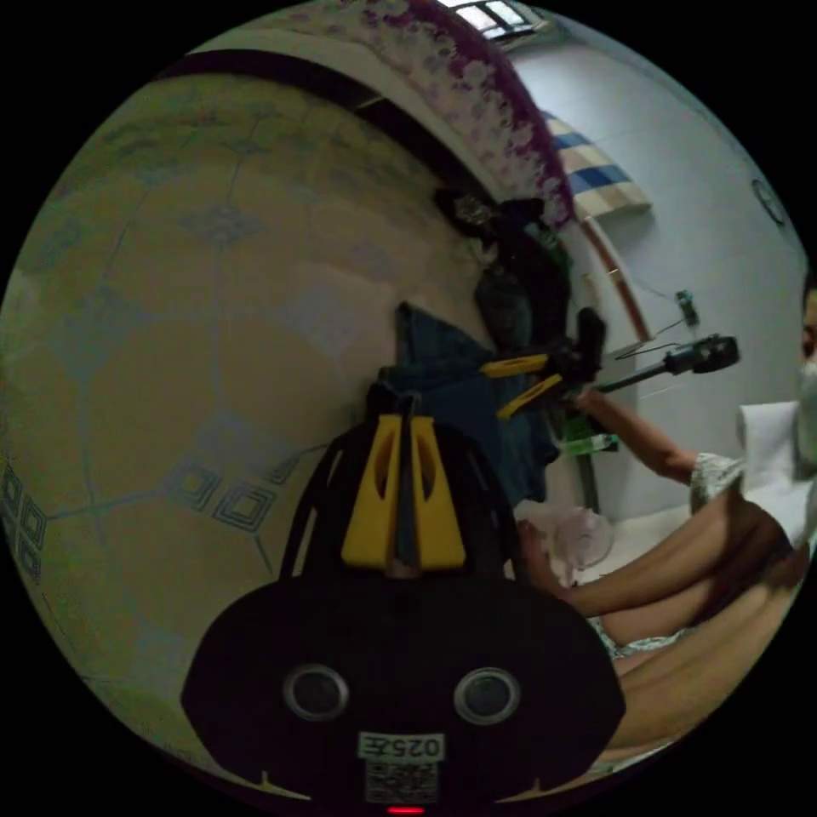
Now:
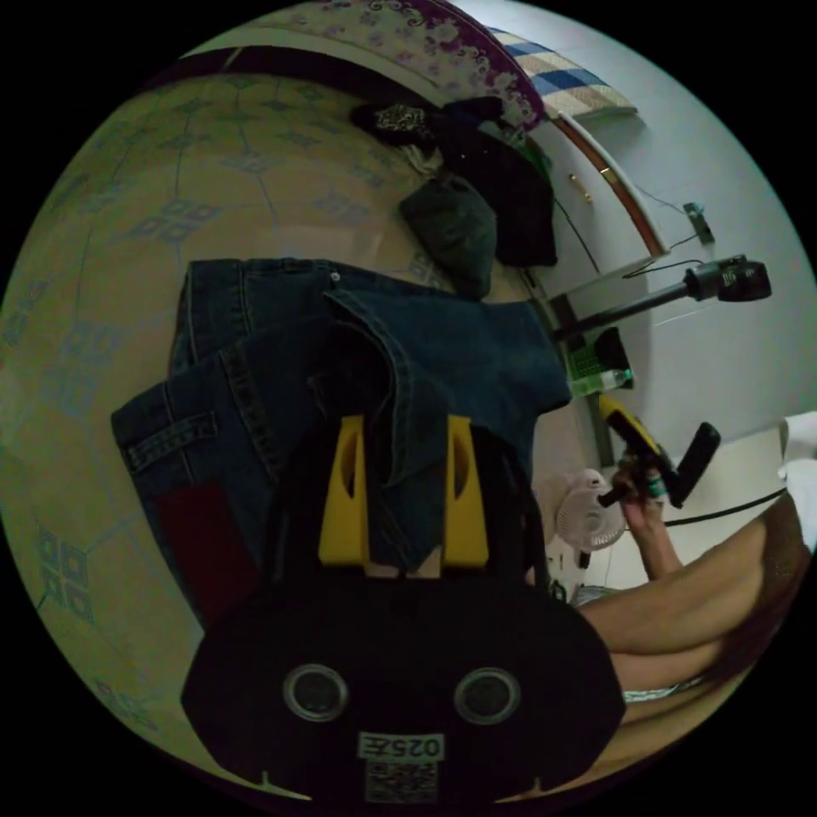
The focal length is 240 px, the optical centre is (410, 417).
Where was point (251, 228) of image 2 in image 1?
[416, 294]
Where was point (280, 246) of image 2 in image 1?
[431, 312]
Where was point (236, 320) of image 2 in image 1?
[430, 352]
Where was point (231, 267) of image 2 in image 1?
[424, 320]
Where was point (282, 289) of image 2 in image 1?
[444, 343]
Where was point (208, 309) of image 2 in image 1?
[418, 339]
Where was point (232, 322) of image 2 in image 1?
[428, 352]
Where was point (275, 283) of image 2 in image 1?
[441, 338]
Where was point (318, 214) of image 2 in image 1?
[442, 295]
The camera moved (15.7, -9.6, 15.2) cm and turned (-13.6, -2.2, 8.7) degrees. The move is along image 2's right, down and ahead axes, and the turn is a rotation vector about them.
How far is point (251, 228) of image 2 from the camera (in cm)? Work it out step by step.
In image 1: (416, 294)
Lens distortion: too large to triangulate
Depth ≈ 17.6 cm
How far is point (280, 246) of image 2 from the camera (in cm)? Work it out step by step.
In image 1: (431, 312)
Lens distortion: too large to triangulate
Depth ≈ 19.9 cm
